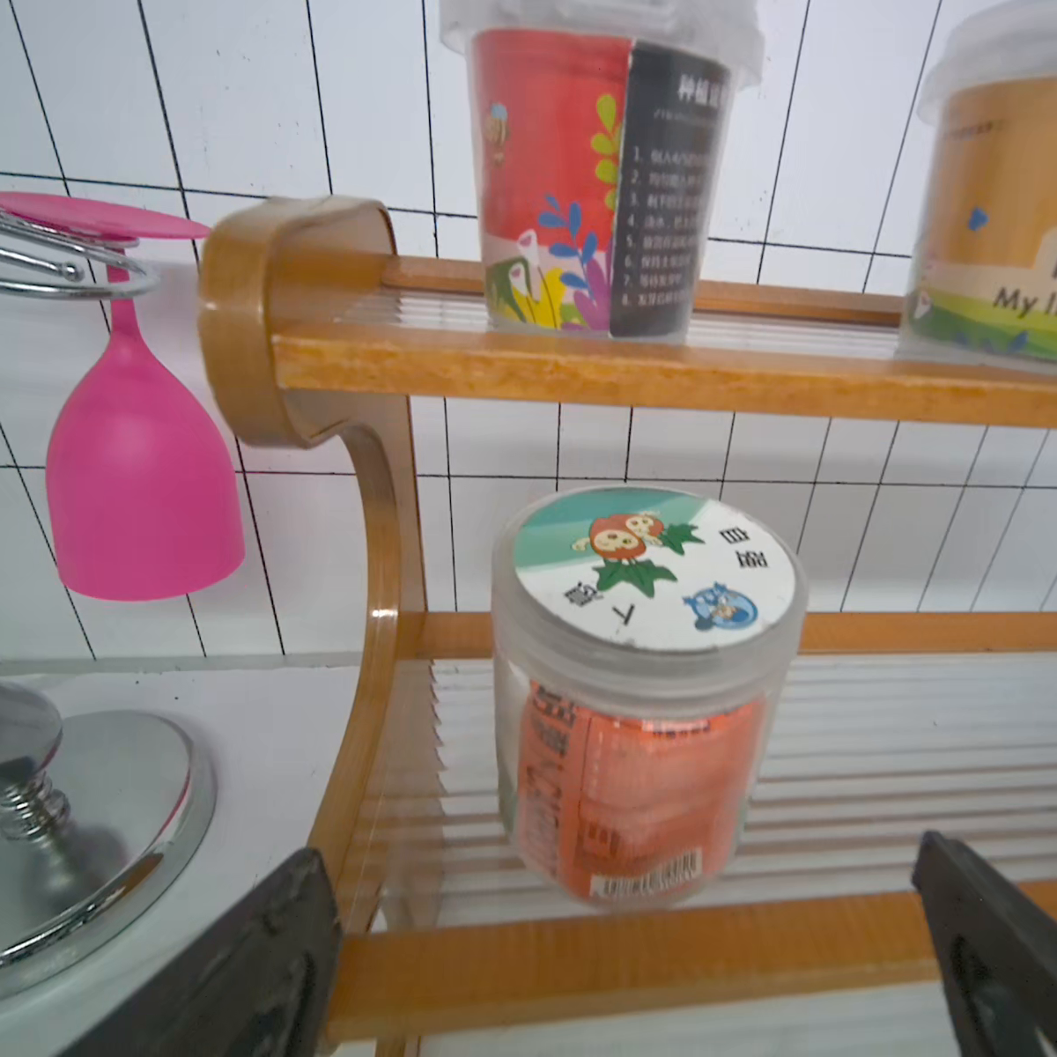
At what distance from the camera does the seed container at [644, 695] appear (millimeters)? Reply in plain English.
The camera is separated from the seed container at [644, 695] by 129 millimeters.

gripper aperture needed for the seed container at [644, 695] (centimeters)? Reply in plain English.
A grasp on the seed container at [644, 695] requires a jaw opening of about 7.1 centimeters.

